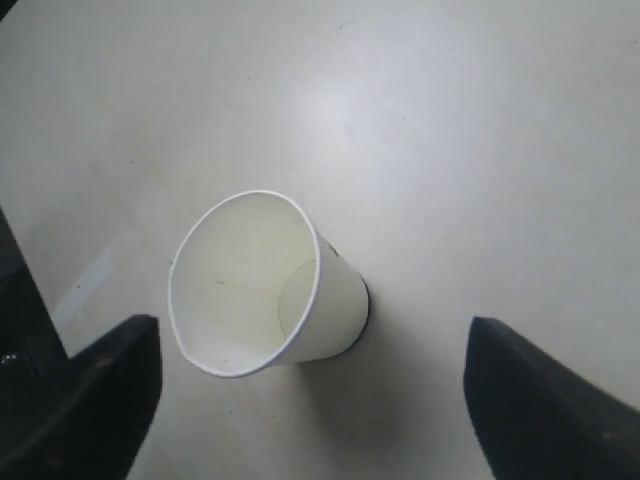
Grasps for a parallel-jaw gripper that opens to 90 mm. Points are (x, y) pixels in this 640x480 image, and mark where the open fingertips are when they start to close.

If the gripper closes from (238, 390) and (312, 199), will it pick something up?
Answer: Yes

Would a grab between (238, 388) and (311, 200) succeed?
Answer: Yes

